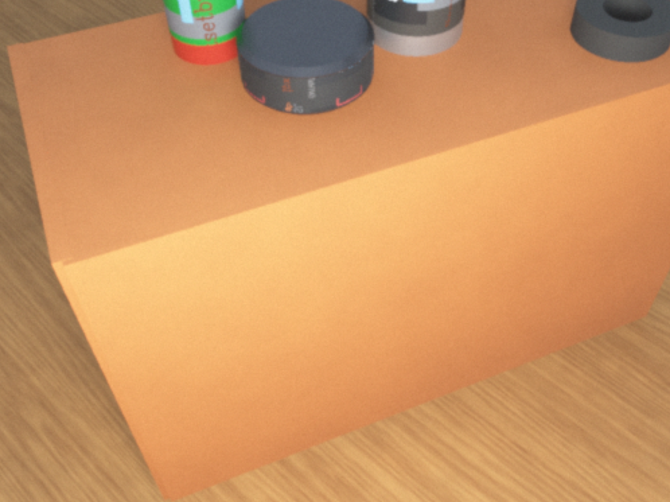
Can you tell me which is farther away, pixel 401,401 or the can at 306,54?
A) the can at 306,54 B) pixel 401,401
B) pixel 401,401
Find the depth of pixel 304,92.
A) 0.439 meters B) 0.211 meters C) 1.901 meters D) 0.913 meters
A) 0.439 meters
Measure how far pixel 139,259 and the can at 306,54 are from each other.
A) 0.153 meters B) 0.633 meters C) 0.311 meters
A) 0.153 meters
